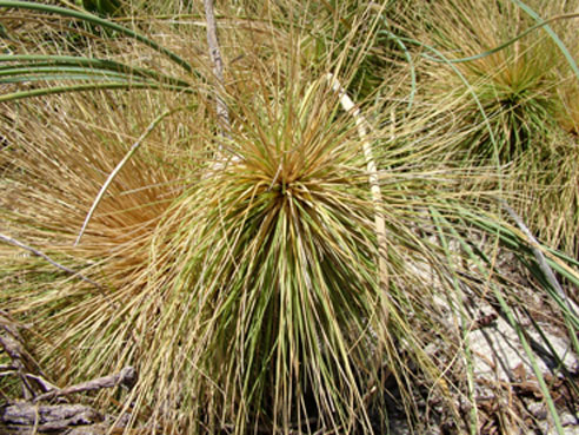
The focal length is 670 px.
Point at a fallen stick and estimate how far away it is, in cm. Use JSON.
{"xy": [94, 384], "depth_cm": 87.2}
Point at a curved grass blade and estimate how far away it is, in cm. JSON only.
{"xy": [121, 165], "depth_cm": 81.8}
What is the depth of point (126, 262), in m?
0.982
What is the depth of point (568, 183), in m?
1.232
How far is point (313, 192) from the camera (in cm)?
90.1
